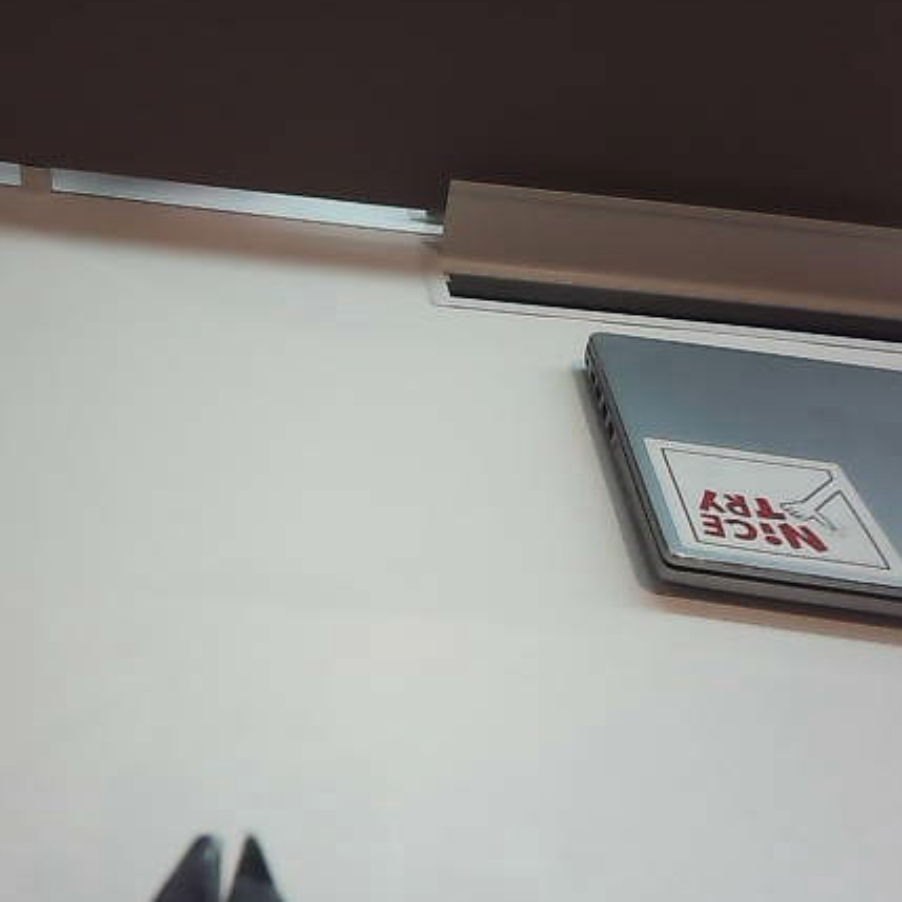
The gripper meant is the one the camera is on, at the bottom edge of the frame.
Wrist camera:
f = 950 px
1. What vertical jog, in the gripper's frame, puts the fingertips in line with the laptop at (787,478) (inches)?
You'd move 5.0 inches down.
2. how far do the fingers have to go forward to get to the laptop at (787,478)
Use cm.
Approx. 32.4 centimetres.
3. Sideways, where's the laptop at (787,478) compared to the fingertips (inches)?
Just about 8.6 inches right.
